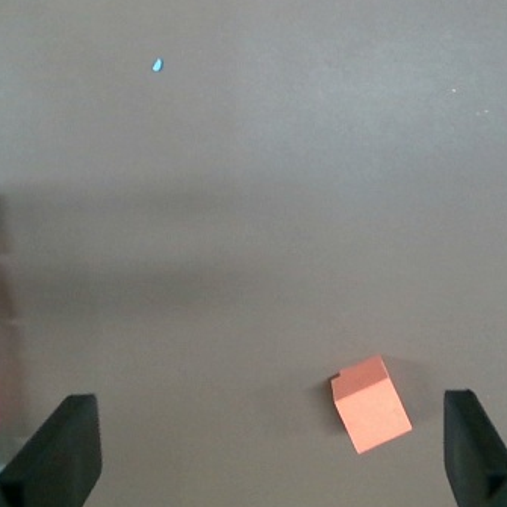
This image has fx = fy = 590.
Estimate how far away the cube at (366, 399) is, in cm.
57.5
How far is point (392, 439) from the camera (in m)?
0.64
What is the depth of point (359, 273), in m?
0.62
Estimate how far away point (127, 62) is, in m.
0.59
